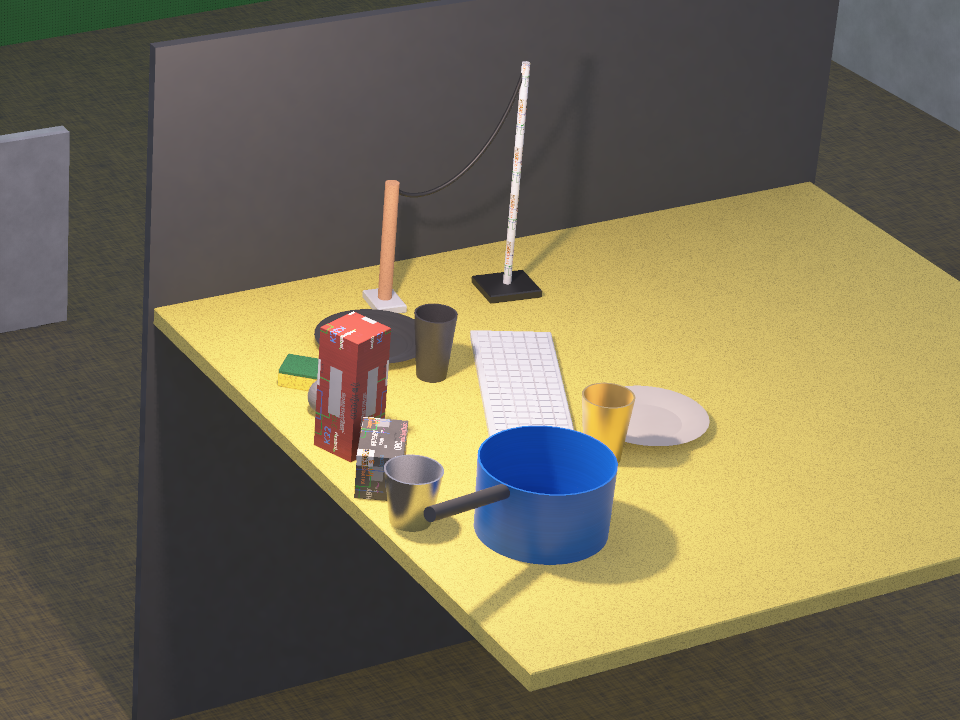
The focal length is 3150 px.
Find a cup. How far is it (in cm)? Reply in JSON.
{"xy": [433, 340], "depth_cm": 484.8}
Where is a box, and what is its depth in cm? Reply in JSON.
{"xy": [376, 453], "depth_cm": 453.5}
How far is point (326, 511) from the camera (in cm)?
542.2
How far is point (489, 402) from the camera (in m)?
4.819
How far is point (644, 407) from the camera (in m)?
4.862
